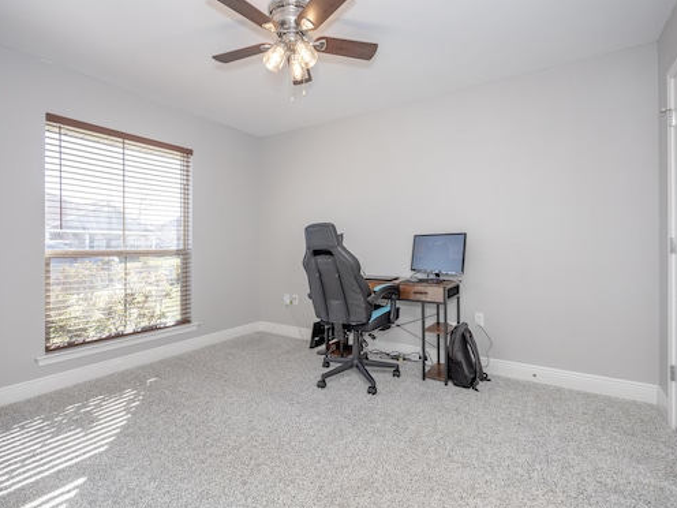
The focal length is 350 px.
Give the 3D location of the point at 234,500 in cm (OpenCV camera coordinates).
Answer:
(-45, 105, 147)

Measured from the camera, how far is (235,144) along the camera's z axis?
4097 mm

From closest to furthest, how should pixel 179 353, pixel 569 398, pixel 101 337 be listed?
pixel 569 398, pixel 101 337, pixel 179 353

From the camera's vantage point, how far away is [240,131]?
4169 mm

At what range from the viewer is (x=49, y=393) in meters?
2.55

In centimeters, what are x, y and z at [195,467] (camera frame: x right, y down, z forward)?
(-70, 105, 170)

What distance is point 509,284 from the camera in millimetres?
2861

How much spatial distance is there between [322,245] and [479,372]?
1.54 meters

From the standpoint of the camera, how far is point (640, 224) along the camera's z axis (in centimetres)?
239

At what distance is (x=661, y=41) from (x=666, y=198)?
104 cm

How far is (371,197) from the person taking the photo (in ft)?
11.7

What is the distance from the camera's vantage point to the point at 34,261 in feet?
8.28

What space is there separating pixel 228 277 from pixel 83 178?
1.69 m

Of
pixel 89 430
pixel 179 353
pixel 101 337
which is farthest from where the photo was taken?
pixel 179 353

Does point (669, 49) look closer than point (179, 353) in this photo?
Yes

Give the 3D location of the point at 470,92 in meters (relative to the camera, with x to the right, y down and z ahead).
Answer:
(1.13, -1.39, 3.02)

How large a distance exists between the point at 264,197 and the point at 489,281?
279 centimetres

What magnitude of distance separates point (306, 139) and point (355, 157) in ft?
2.35

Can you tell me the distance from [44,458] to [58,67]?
2675 millimetres

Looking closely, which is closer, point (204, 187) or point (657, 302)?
point (657, 302)

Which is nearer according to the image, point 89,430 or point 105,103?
point 89,430

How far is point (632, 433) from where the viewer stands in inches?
77.7

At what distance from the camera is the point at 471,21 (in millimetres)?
2158
